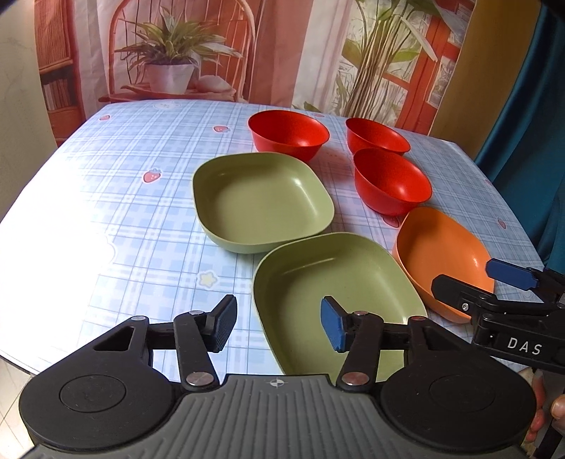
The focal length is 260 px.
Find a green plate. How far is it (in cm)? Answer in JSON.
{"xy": [256, 203], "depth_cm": 30.6}
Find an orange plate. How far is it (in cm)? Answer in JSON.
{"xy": [432, 246], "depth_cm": 30.7}
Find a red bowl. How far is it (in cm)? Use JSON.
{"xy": [391, 185], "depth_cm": 36.7}
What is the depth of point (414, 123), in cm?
60.2
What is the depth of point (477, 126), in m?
0.603
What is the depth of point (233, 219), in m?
0.284
